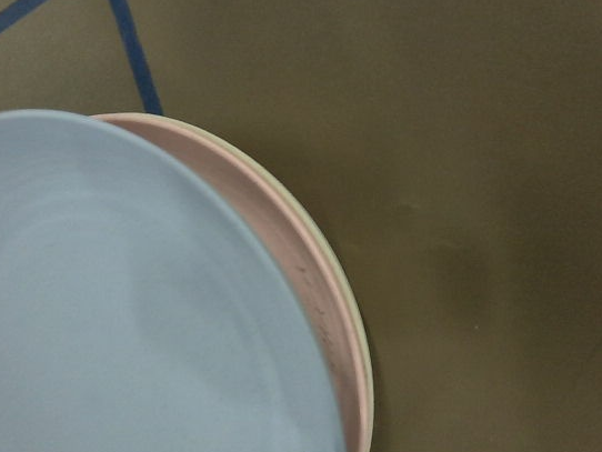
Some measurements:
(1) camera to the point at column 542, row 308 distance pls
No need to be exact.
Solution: 19 centimeters.
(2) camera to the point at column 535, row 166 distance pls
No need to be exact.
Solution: 19 centimeters.
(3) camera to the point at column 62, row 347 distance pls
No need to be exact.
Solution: 22 centimeters.
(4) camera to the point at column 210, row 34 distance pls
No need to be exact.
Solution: 23 centimeters.
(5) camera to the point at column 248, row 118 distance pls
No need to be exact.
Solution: 23 centimeters.
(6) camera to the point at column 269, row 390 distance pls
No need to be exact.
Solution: 20 centimeters.
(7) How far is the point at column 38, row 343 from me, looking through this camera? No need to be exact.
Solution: 22 centimeters.
